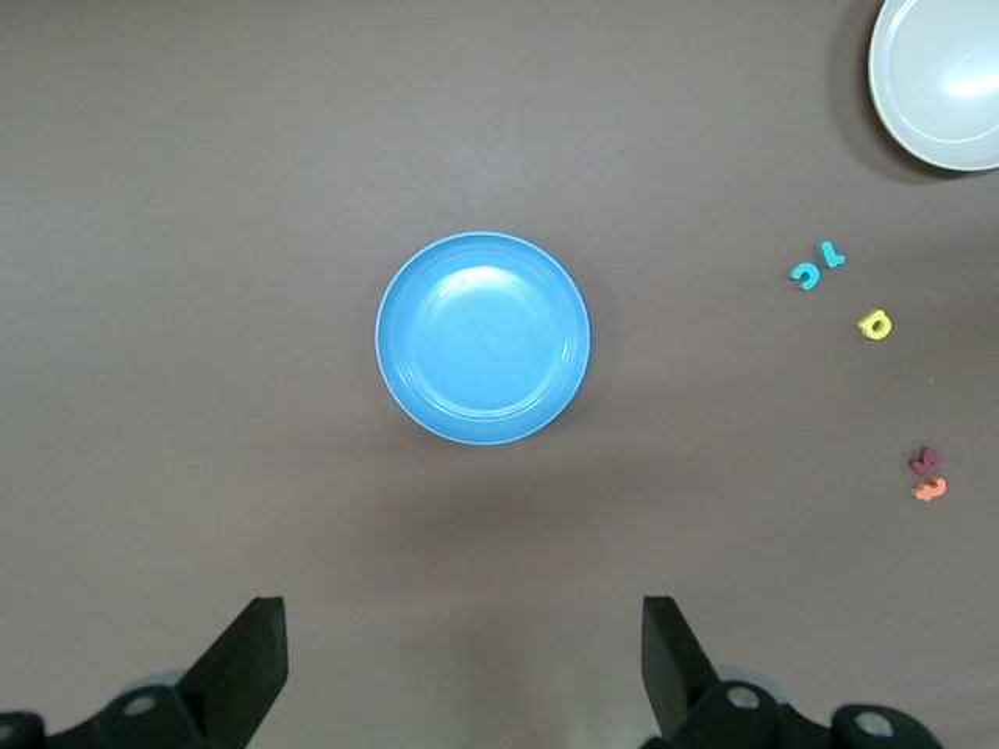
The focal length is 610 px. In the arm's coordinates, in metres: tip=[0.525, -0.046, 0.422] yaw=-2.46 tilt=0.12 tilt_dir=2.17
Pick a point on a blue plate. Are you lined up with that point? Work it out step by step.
Blue plate: pixel (484, 336)
Going straight down, the gripper lands at: (497, 356)
Error right in the image ~ -0.011 m
Error up in the image ~ 0.019 m
Image right, in the arm's axes = (cos(yaw), sin(yaw)) = (cos(-2.46), sin(-2.46)) = (-0.777, -0.630)
Image up, in the arm's axes = (-sin(yaw), cos(yaw)) = (0.630, -0.777)
Move = error right * image right + error up * image up = -0.011 * (-0.777, -0.630) + 0.019 * (0.630, -0.777) = (0.021, -0.008) m
New position = tip + move = (0.525, -0.046) + (0.021, -0.008) = (0.546, -0.054) m
Length of the move = sqrt(0.021**2 + (-0.008)**2) = 0.022 m
Lined up (within 0.02 m)? 0.022 >= 0.02, so no
